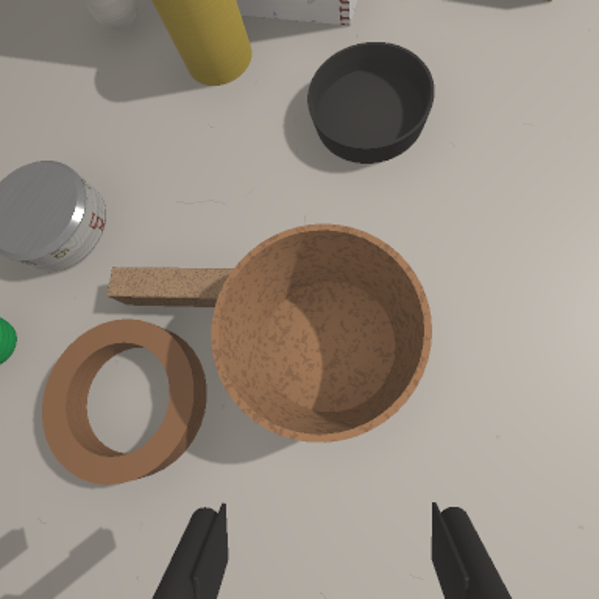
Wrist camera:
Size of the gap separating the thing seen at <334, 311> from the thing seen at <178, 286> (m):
0.017 meters
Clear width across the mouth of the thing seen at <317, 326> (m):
0.114 meters
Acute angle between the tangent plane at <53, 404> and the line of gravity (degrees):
90°
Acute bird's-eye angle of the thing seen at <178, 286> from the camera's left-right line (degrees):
4°
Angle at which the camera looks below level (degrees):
73°
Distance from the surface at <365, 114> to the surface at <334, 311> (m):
0.166 meters
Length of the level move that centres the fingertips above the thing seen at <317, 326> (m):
0.074 meters
